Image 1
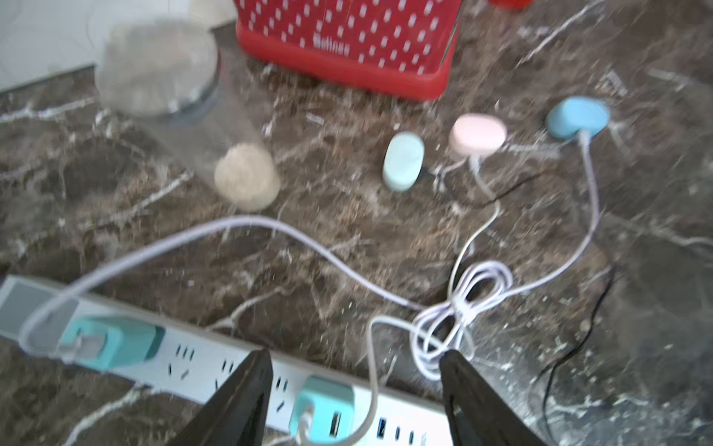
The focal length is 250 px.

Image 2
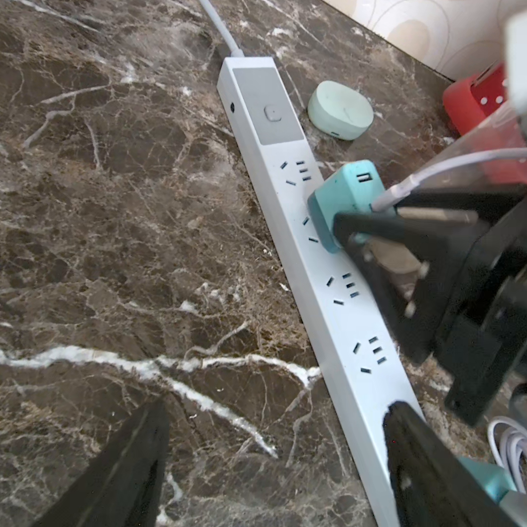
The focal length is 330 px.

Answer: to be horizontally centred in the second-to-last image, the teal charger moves right.
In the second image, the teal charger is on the right.
